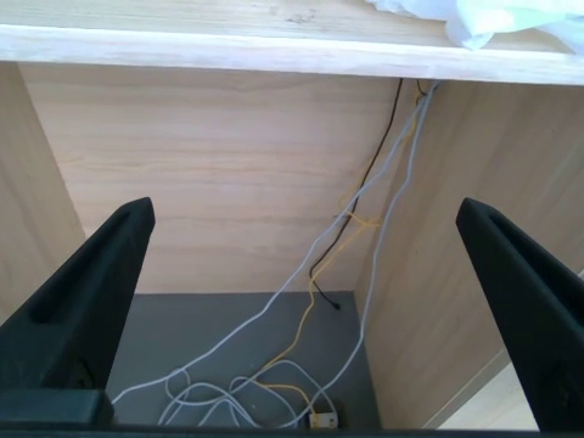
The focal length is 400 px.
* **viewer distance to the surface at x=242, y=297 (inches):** 44.4
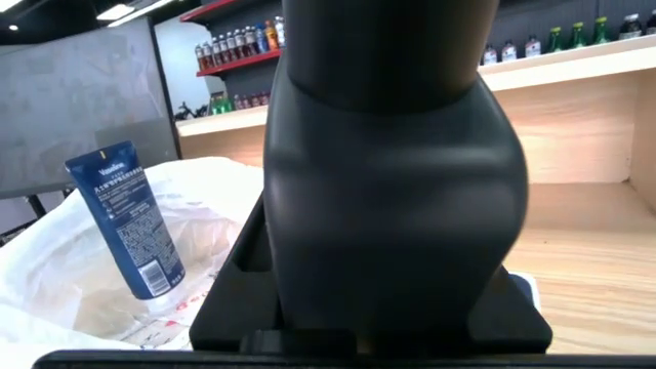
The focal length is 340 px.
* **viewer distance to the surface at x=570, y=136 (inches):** 16.7
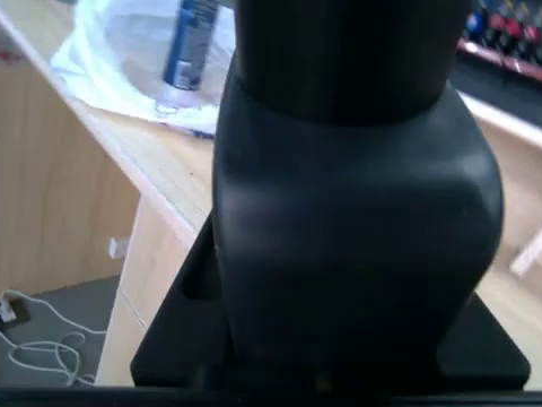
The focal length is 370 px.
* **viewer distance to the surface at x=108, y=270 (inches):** 54.1
